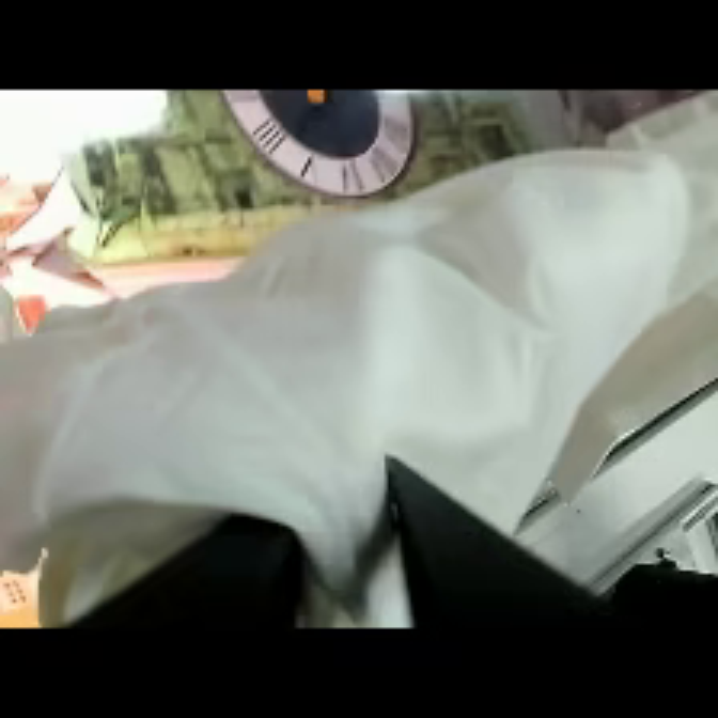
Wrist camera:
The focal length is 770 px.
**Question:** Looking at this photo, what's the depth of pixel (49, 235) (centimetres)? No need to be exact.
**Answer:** about 44 centimetres

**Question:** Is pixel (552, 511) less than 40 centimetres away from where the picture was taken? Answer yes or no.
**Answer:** no

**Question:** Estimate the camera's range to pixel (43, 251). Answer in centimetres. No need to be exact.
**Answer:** about 43 centimetres

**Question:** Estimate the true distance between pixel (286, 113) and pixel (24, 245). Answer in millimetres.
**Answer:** about 200 millimetres

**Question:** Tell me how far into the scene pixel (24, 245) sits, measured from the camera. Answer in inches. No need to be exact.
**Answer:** about 17 inches

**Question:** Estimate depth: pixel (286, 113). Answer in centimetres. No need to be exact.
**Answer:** about 52 centimetres

